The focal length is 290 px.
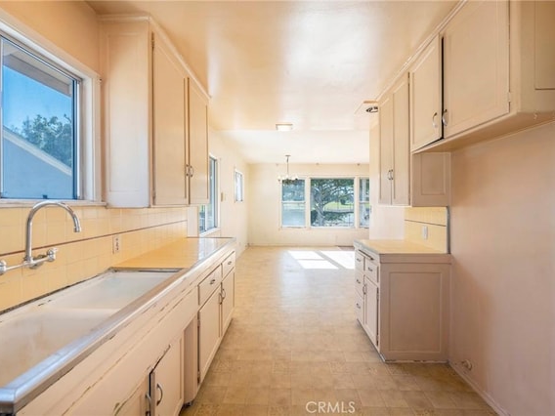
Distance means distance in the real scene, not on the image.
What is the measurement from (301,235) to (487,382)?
699cm

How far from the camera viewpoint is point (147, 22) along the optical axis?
1.80 meters

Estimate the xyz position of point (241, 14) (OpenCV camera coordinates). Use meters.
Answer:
(-0.22, -1.18, 1.77)

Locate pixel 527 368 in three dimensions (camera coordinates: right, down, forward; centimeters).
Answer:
(142, 91, 166)

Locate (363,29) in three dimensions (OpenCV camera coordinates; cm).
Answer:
(57, -117, 191)

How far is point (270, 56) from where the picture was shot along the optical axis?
2226 mm

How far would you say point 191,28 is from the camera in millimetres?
1929

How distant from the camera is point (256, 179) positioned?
29.4 feet

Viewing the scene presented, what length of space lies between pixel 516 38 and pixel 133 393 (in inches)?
89.6

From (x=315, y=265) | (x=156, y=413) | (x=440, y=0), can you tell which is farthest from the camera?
(x=315, y=265)

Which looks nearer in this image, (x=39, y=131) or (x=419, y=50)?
(x=39, y=131)

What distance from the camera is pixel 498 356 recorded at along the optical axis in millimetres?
1879

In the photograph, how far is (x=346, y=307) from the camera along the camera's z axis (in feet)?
12.3

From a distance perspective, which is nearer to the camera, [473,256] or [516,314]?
[516,314]

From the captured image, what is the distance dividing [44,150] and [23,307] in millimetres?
776

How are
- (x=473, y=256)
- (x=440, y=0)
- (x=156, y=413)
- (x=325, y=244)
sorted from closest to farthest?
(x=156, y=413) < (x=440, y=0) < (x=473, y=256) < (x=325, y=244)

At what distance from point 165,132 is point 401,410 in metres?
2.49

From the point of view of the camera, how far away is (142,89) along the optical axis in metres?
1.81

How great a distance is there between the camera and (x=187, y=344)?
1883 mm

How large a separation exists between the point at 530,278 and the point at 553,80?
1.03 m

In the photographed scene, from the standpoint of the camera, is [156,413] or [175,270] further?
[175,270]

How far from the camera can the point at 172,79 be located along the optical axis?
7.09ft

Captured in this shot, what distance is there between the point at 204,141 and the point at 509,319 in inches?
114
